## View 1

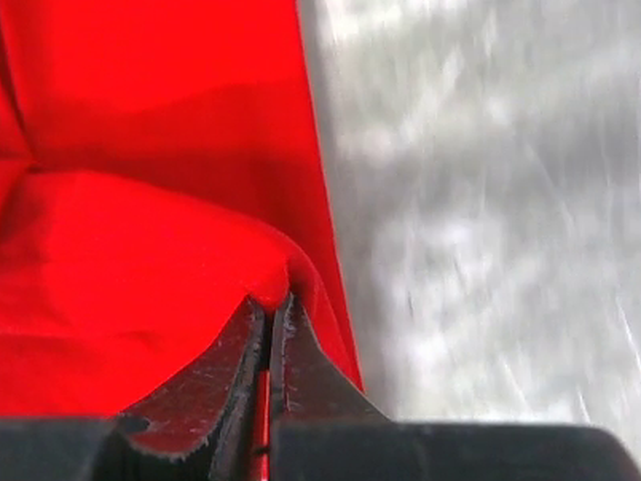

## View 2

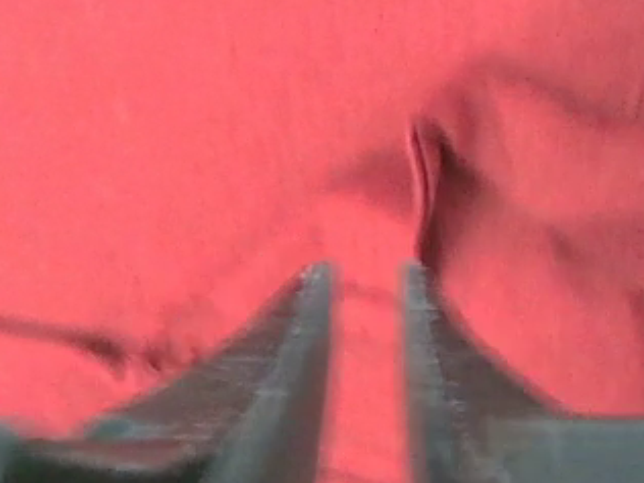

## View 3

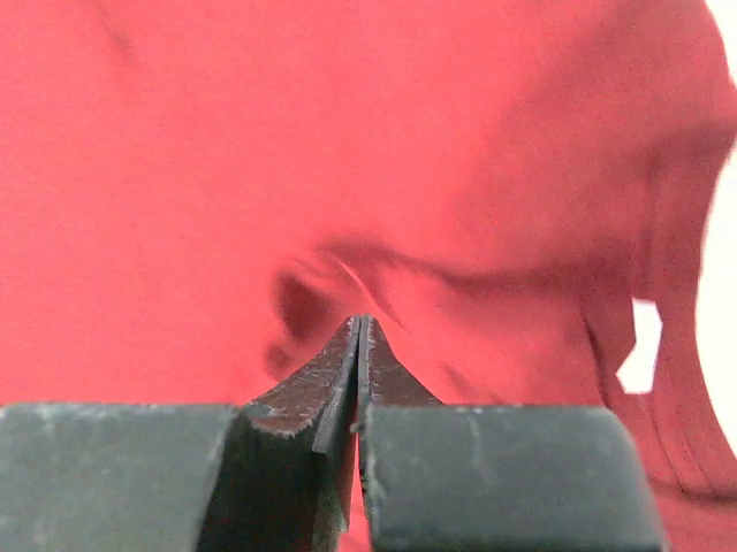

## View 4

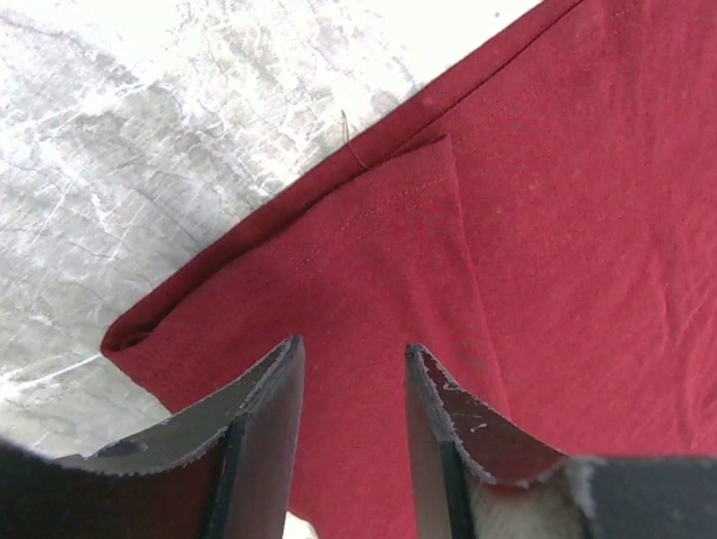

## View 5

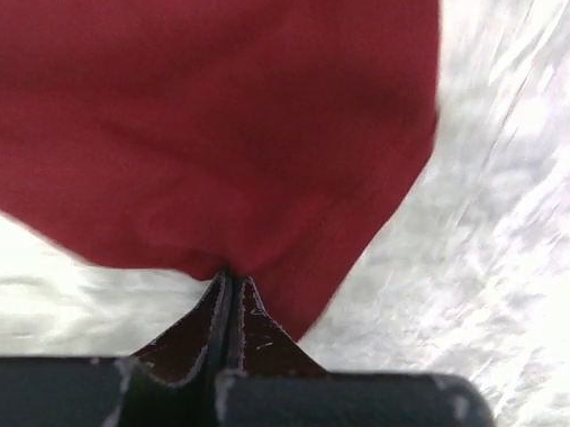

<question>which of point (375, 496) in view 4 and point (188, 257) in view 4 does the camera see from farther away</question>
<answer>point (375, 496) in view 4</answer>
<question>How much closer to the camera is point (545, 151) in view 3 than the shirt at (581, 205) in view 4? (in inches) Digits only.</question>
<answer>2.3</answer>
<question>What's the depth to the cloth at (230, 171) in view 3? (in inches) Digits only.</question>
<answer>8.7</answer>
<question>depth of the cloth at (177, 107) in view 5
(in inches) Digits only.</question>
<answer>5.3</answer>
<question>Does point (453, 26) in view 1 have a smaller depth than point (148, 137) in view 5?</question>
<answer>No.</answer>
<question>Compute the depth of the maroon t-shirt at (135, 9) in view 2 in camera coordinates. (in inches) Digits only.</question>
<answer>10.2</answer>
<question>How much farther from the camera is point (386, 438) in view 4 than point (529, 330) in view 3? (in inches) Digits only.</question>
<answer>1.4</answer>
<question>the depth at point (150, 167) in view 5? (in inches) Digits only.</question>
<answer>5.5</answer>
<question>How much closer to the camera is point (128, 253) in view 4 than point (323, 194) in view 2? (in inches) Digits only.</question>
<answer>3.5</answer>
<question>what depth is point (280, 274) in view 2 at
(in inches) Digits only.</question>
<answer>10.3</answer>
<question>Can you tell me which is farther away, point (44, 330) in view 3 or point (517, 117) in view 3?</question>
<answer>point (44, 330) in view 3</answer>
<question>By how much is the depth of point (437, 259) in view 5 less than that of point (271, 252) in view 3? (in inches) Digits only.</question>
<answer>1.6</answer>
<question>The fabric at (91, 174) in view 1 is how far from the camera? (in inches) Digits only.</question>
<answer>8.3</answer>
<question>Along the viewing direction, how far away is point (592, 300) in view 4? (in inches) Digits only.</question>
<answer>11.1</answer>
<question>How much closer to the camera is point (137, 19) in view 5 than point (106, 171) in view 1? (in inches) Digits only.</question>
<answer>3.7</answer>
